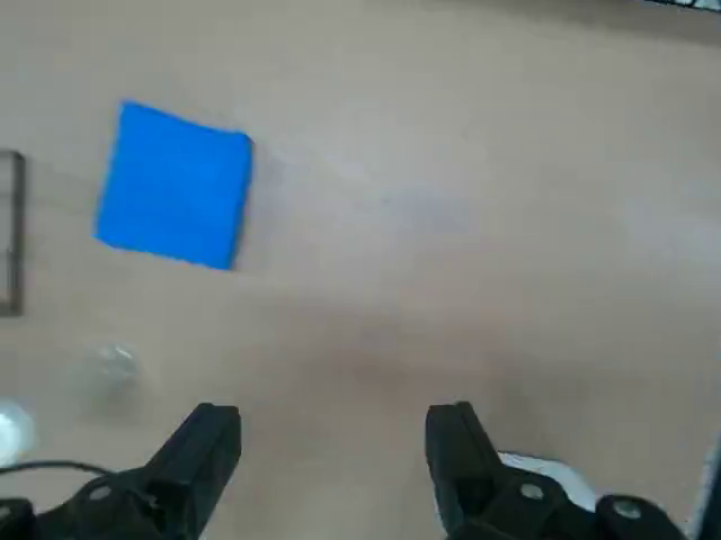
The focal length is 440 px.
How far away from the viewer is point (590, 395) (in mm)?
631

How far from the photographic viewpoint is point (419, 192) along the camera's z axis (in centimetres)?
60.0

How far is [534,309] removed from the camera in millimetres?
617

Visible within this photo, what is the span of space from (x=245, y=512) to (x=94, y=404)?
0.897 ft

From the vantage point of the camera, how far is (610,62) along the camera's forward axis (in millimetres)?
577

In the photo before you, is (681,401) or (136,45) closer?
(136,45)

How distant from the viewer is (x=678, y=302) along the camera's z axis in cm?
61.4

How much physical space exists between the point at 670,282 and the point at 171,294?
70.6cm

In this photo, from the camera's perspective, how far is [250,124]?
1.934 ft

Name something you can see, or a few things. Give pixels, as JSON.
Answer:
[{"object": "bin", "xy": [542, 466]}]

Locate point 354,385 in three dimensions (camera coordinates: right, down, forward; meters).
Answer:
(-0.014, 0.160, 0.631)

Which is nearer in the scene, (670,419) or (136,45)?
(136,45)

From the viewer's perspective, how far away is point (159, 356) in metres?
0.622

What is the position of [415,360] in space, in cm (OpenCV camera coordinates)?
(7.3, 12.3, 62.6)

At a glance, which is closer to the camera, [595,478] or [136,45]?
[136,45]

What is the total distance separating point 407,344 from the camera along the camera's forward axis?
62.3 centimetres

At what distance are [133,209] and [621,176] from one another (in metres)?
0.662

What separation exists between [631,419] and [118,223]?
775mm
